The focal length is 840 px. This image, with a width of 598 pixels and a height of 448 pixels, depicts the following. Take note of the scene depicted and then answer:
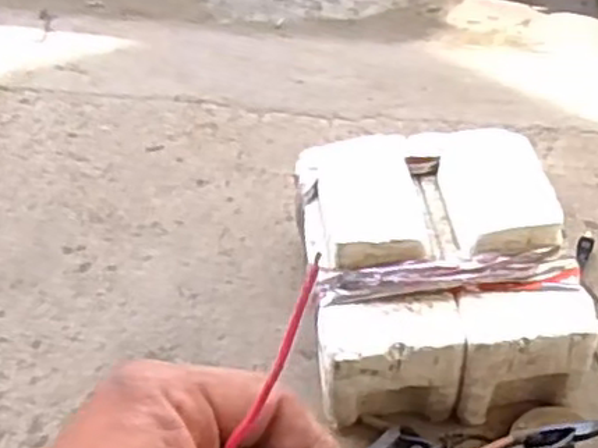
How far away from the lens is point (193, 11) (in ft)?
4.638

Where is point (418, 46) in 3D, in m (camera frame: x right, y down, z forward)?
(0.197, -0.288, 1.337)

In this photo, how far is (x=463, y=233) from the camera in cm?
81.0

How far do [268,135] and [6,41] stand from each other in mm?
443

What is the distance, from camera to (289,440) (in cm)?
25.8

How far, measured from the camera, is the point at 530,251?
762 mm

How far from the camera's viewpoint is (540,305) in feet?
2.493

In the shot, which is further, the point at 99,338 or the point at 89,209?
the point at 89,209

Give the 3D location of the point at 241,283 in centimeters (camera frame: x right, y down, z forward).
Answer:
(-5.9, 6.4, 93.2)

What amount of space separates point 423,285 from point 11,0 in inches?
38.58

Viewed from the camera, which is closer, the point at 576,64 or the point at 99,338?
the point at 99,338

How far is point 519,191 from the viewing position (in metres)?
0.810

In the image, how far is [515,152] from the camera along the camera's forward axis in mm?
835

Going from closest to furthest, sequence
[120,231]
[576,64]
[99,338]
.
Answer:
1. [99,338]
2. [120,231]
3. [576,64]

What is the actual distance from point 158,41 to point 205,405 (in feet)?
3.723

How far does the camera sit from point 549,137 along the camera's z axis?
43.64 inches

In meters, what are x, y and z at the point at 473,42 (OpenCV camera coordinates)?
(0.290, -0.301, 1.353)

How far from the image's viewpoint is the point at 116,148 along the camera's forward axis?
1.091m

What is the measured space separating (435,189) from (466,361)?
0.636 feet

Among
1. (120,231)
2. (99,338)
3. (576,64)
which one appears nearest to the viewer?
(99,338)

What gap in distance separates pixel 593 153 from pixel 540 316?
0.418 metres

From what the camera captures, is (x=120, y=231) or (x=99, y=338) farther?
(x=120, y=231)

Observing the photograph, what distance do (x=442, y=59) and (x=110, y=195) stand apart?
1.856ft
